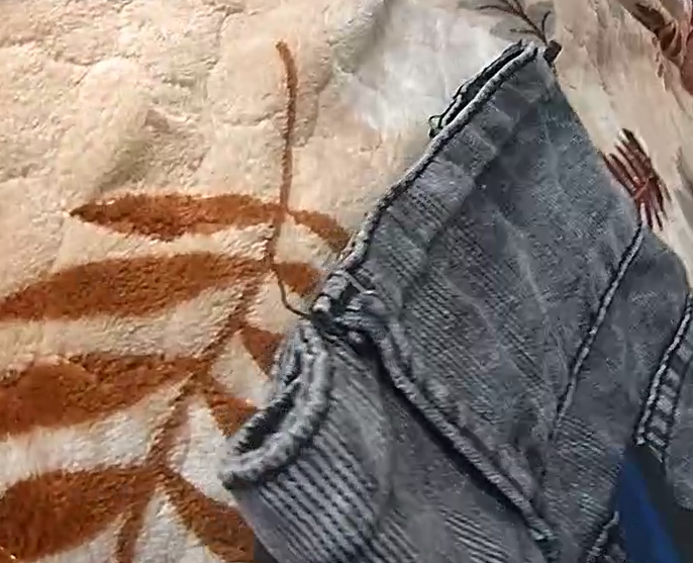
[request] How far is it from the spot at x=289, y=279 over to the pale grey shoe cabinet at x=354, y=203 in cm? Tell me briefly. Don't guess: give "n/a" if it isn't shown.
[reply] n/a
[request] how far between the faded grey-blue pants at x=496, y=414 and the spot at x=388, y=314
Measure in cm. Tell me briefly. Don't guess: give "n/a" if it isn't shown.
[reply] distance from the faded grey-blue pants at x=496, y=414 to the spot at x=388, y=314 is roughly 3.1 centimeters
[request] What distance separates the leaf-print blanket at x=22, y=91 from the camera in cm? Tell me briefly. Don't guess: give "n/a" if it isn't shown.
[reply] From the lens, the leaf-print blanket at x=22, y=91 is about 10.3 centimeters away.
